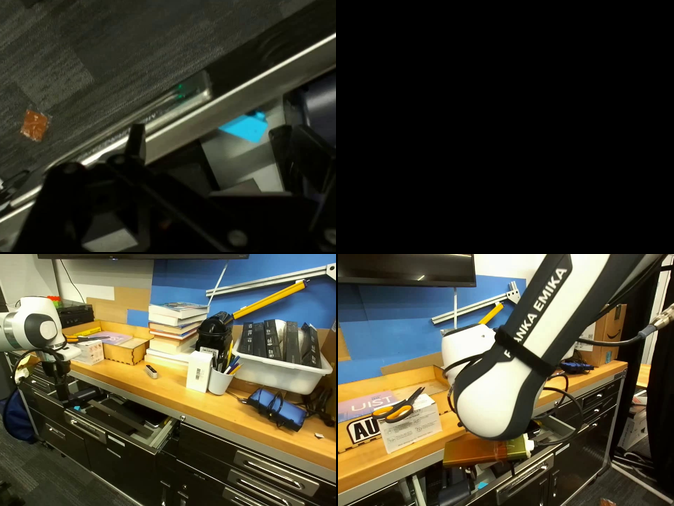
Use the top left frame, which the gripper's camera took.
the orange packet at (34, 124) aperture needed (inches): 4.6
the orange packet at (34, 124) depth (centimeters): 131.3
